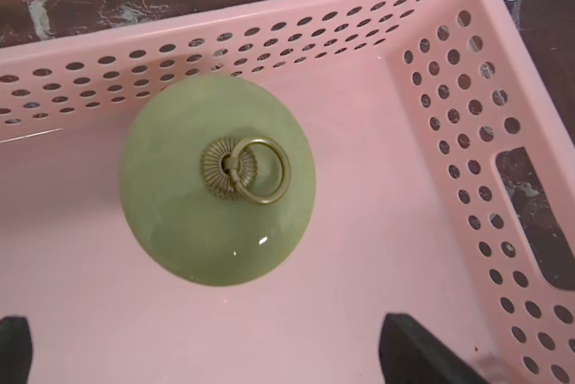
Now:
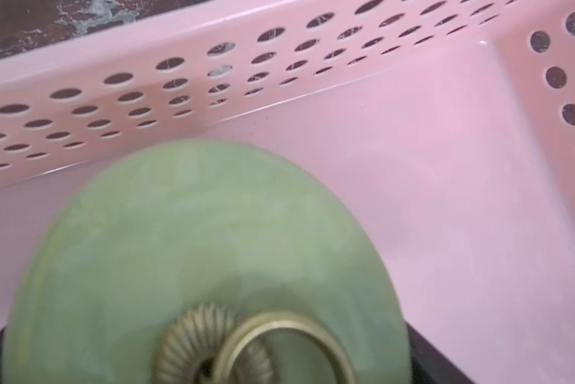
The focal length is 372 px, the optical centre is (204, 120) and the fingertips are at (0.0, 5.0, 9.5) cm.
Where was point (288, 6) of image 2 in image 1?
[260, 15]
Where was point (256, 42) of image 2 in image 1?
[243, 35]
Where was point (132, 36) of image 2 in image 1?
[165, 26]
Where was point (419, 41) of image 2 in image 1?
[338, 50]
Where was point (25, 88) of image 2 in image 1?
[101, 50]
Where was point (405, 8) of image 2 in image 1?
[325, 25]
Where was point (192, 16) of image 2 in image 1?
[203, 17]
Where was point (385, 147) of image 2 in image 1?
[319, 118]
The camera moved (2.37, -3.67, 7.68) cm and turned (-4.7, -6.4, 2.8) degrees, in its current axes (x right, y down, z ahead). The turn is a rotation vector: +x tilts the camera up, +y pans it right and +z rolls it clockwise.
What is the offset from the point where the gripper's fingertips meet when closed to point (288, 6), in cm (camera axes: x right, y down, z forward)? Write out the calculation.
Same point in image 1: (260, 15)
Lens distortion: small, but non-square pixels can throw off triangulation
Estimated depth ≈ 9.3 cm
Right of the camera = (x - centre x) * depth / focal length = (288 - 204) * 9.3 / 372 = 2.1 cm
Down from the camera = (y - centre y) * depth / focal length = (6 - 120) * 9.3 / 372 = -2.9 cm
From the fingertips = (right, down, depth) - fingertips = (2.1, -2.9, 9.3) - (0.0, 5.0, 9.5) = (2.1, -7.9, -0.2) cm
Between the fingers? no
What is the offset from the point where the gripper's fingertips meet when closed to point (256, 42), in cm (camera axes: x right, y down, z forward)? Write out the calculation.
Same point in image 1: (243, 35)
Lens distortion: small, but non-square pixels can throw off triangulation
Estimated depth ≈ 10.6 cm
Right of the camera = (x - centre x) * depth / focal length = (256 - 204) * 10.6 / 372 = 1.5 cm
Down from the camera = (y - centre y) * depth / focal length = (42 - 120) * 10.6 / 372 = -2.2 cm
From the fingertips = (right, down, depth) - fingertips = (1.5, -2.2, 10.6) - (0.0, 5.0, 9.5) = (1.5, -7.2, 1.1) cm
Between the fingers? no
